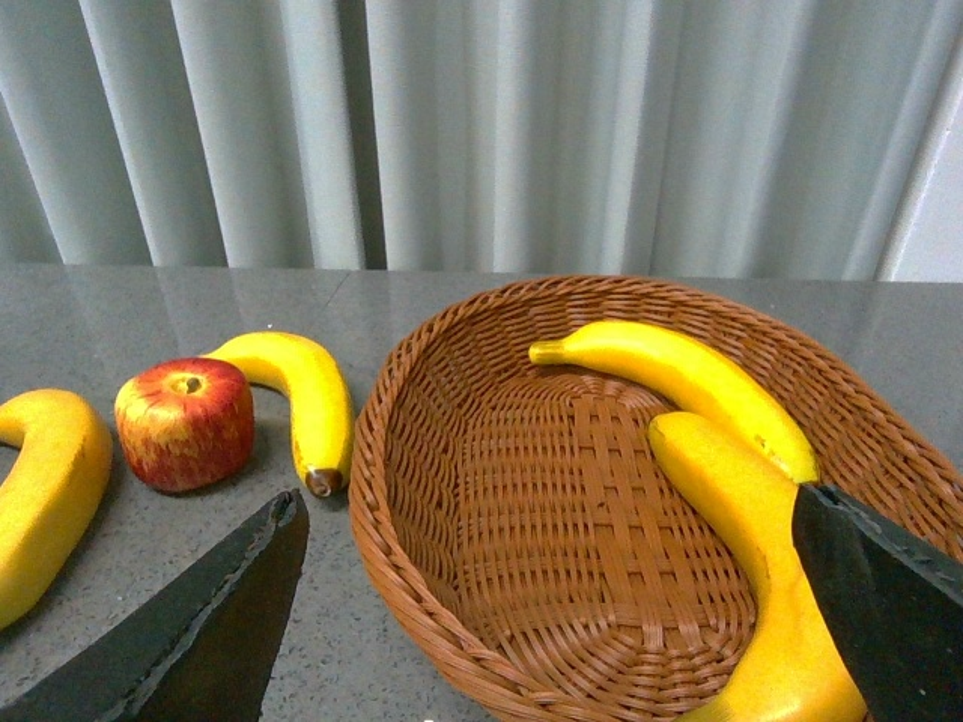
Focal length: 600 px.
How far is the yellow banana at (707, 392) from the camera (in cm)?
37.5
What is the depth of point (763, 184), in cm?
59.3
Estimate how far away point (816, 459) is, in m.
0.30
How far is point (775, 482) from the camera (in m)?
0.27
